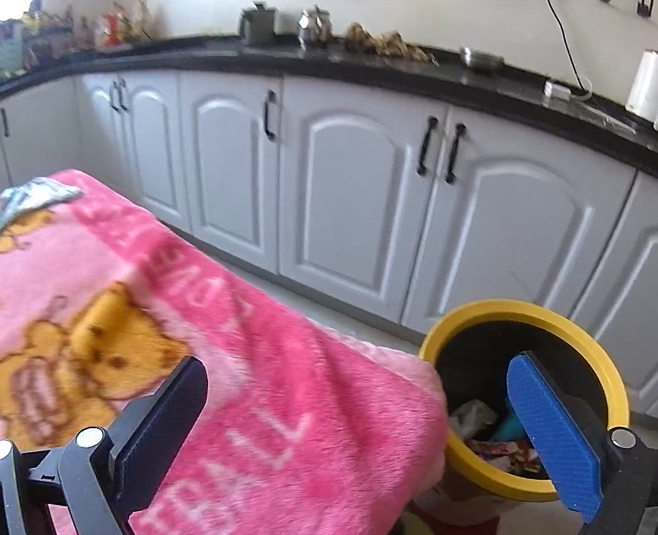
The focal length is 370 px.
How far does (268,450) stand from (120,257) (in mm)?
300

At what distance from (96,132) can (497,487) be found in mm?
1792

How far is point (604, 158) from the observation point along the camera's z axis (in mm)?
519

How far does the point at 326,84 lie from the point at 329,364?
0.66m

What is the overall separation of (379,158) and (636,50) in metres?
0.94

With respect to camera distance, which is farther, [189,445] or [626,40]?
[626,40]

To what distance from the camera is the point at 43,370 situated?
0.26 meters

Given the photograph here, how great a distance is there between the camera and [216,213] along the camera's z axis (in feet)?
3.81

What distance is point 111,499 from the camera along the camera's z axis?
5.5 cm

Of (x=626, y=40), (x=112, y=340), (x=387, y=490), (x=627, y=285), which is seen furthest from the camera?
(x=626, y=40)

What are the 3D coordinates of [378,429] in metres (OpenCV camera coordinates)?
(0.036, 0.122, 0.257)

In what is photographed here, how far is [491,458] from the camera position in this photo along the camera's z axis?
1.442 feet

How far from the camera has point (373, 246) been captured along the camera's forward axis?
2.984 feet

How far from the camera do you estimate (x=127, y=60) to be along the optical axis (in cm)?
100.1

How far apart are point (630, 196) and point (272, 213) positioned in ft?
2.92

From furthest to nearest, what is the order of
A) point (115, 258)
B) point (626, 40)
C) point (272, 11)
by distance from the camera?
point (272, 11)
point (626, 40)
point (115, 258)

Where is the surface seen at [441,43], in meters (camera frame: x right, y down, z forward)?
(0.366, -0.750, 1.030)

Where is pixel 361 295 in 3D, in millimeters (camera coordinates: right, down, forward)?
(90, 78, 1014)

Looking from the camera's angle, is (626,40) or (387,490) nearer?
(387,490)

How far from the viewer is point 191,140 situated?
1.05 metres

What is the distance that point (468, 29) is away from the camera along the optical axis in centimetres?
96.0

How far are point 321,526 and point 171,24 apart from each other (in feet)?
7.03

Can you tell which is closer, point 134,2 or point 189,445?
point 189,445
